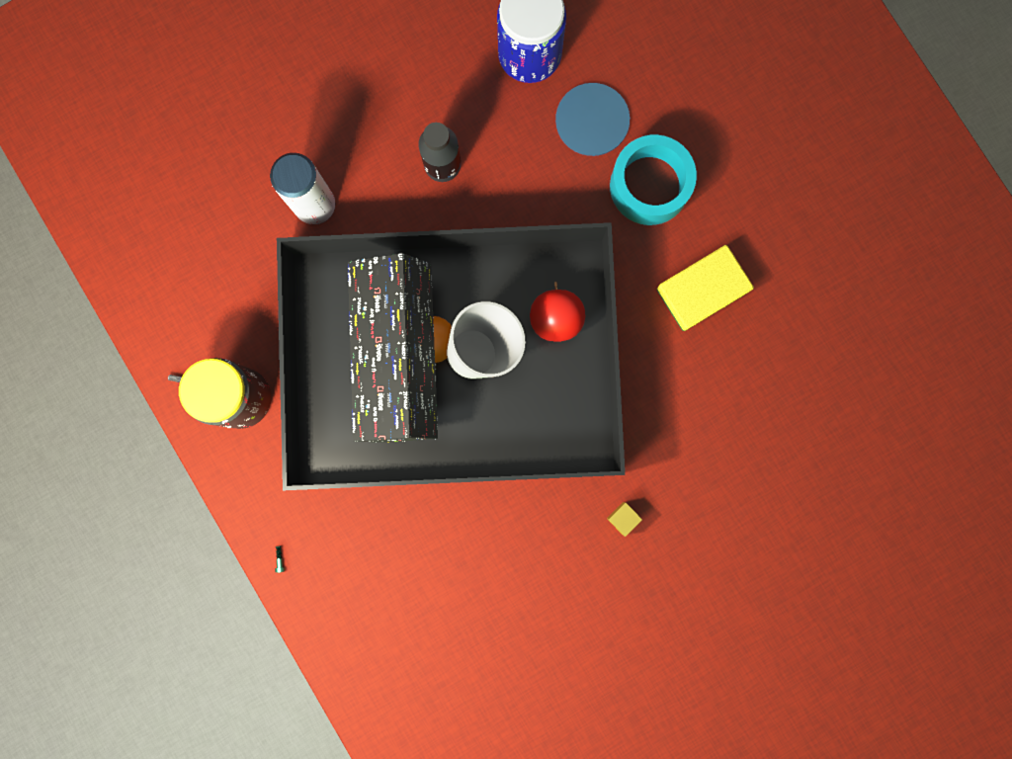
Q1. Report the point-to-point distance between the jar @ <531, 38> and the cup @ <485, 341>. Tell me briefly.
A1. The 3D distance between the jar @ <531, 38> and the cup @ <485, 341> comes to 0.36m.

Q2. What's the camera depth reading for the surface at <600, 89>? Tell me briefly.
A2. The distance from the camera to the surface at <600, 89> is 1.29m.

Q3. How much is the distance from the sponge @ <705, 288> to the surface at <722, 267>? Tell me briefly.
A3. Straight-line distance, the sponge @ <705, 288> to the surface at <722, 267>: 0.03m.

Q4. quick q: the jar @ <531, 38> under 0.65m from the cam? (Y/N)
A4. N

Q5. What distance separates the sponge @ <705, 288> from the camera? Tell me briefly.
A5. The sponge @ <705, 288> has a depth from the camera of 1.24m.

